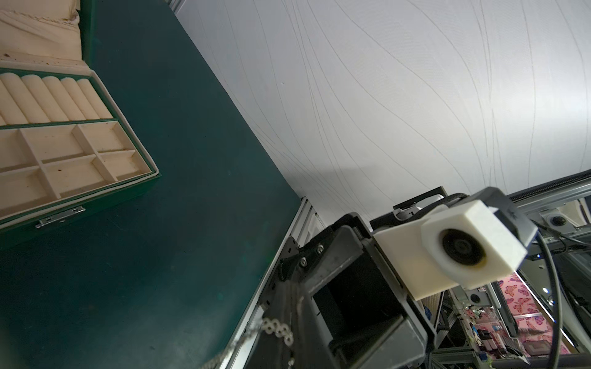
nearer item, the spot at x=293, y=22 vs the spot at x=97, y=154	spot at x=97, y=154
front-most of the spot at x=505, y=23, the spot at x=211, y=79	spot at x=505, y=23
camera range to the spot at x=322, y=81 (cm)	60.9
